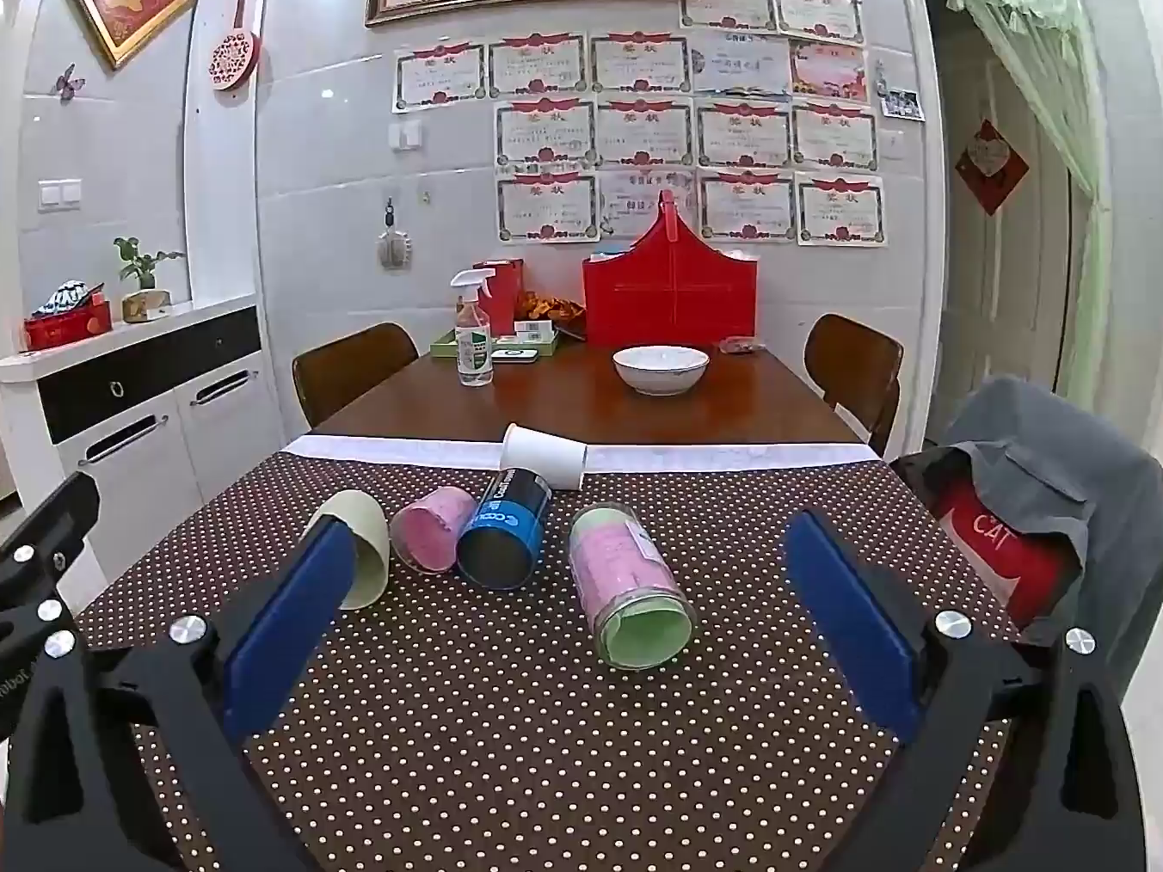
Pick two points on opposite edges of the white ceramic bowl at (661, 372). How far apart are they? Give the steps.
Physical span ≈ 14.9 cm
Edge pixels: (617, 371), (704, 371)
Span in the image = 704 - 617 = 87 px
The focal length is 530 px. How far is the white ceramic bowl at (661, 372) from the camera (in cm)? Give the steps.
Distance from the camera = focal length × physical span / span in the image = 530 × 14.9 / 87 = 90.8 cm
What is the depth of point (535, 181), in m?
1.401
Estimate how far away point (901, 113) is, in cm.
122.5
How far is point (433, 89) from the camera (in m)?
1.352
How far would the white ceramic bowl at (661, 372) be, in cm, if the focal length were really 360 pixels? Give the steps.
Distance from the camera = focal length × physical span / span in the image = 360 × 14.9 / 87 = 61.7 cm
